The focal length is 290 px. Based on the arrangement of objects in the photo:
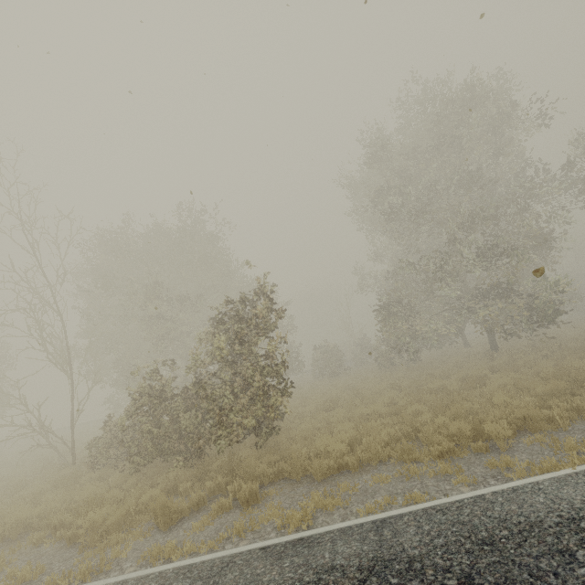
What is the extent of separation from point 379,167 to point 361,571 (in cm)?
1935

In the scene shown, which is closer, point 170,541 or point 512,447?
point 170,541

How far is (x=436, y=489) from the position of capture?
17.7 ft

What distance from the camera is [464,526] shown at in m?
3.97

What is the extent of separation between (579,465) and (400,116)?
21978 mm

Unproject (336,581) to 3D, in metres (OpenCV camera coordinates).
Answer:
(0.53, 3.47, 3.51)

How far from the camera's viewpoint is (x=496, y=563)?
3240 mm

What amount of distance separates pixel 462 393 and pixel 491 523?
6.92 m

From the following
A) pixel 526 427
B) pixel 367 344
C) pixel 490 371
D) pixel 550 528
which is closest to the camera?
pixel 550 528

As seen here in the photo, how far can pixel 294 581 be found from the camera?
367cm

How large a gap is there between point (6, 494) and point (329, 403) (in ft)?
45.0

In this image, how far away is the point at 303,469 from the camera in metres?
7.22

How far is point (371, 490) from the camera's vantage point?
19.4ft

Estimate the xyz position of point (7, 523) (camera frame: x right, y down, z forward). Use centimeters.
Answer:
(-767, 622, 788)

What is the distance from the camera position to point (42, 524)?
25.5ft

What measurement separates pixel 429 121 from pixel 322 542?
20.6 meters

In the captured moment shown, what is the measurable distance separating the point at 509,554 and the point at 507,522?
25.8 inches

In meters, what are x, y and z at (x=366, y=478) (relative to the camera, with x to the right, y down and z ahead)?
(1.65, 4.11, 6.47)

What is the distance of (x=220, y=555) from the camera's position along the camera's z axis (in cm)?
465

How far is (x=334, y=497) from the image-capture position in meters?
5.77

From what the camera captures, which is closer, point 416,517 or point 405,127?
point 416,517

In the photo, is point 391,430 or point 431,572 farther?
point 391,430

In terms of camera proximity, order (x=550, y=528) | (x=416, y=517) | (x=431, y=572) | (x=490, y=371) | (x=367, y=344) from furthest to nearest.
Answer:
(x=367, y=344) > (x=490, y=371) > (x=416, y=517) > (x=550, y=528) > (x=431, y=572)
